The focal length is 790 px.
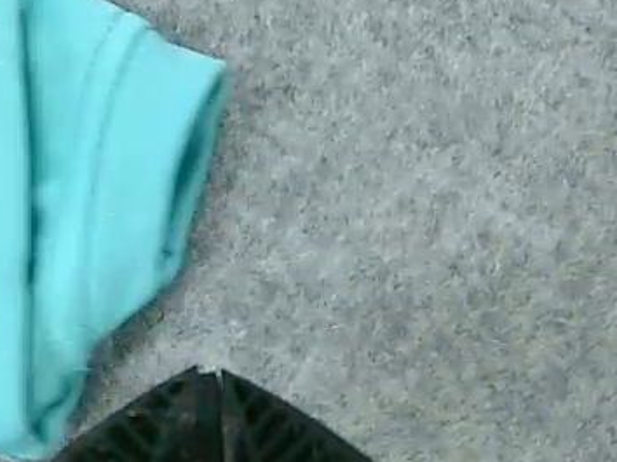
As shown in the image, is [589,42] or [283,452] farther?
[589,42]

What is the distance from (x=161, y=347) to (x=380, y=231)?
6.5 cm

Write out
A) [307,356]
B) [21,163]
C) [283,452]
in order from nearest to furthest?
[283,452], [21,163], [307,356]

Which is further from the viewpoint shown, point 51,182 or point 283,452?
point 51,182

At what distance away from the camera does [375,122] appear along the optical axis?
0.687 feet

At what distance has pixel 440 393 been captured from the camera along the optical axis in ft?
0.720

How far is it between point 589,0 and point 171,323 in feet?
0.461

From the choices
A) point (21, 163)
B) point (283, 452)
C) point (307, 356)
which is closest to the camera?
point (283, 452)

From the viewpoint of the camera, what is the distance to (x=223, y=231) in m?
0.202

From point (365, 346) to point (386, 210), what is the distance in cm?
3.7

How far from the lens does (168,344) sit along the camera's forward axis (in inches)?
7.88

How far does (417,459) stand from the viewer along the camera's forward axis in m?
0.219

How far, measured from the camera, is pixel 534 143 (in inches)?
8.68

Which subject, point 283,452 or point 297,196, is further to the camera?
point 297,196

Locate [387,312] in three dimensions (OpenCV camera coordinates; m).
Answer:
(0.021, 0.022, 0.214)

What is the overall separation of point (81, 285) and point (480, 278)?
107 mm

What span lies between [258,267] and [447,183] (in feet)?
0.183

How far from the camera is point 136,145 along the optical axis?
7.15 inches

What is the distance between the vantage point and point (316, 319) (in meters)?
0.210

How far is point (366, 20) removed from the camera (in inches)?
8.14

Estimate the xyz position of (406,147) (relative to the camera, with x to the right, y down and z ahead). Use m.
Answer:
(0.026, -0.022, 0.212)

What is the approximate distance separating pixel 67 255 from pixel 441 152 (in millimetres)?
101

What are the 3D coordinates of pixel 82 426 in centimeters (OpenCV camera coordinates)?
(-5.7, 4.9, 19.6)
